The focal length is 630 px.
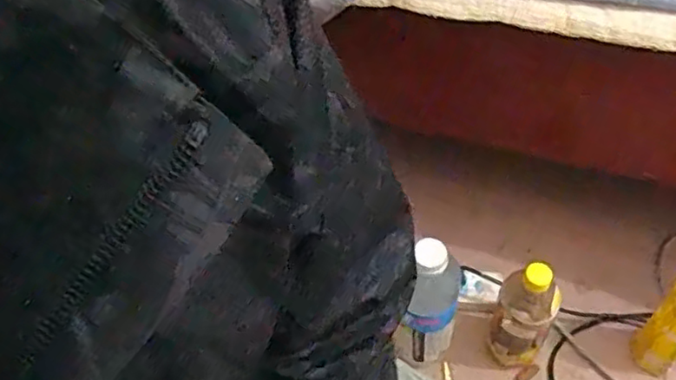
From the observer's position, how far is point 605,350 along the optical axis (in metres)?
0.84

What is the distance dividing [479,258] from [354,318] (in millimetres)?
648

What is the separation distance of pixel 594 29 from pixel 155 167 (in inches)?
22.74

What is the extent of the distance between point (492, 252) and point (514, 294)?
0.726ft

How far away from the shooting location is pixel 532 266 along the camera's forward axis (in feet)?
2.34

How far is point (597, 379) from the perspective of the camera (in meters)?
0.82

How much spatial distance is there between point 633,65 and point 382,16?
0.27 meters

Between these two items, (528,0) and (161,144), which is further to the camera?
(528,0)

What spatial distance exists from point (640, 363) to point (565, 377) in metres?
0.10

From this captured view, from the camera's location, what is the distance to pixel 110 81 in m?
0.14

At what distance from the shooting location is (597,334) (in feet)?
2.77

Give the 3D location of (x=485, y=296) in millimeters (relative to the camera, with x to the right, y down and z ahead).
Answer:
(207, 149, 882)

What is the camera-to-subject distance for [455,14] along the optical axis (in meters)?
0.66

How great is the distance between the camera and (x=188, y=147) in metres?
0.14

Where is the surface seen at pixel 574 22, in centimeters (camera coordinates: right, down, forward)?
(23.6, -16.6, 62.0)

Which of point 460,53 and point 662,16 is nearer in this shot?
point 662,16

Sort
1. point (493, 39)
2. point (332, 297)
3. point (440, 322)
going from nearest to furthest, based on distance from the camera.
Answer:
point (332, 297)
point (493, 39)
point (440, 322)

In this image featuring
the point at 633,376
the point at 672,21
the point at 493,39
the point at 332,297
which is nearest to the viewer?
the point at 332,297

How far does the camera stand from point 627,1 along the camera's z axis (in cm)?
60.4

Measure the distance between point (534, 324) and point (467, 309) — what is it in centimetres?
17.1

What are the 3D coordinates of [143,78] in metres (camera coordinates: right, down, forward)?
(-0.044, -0.025, 0.143)

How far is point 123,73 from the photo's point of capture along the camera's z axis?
142 millimetres

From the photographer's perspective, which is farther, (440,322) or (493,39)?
(440,322)
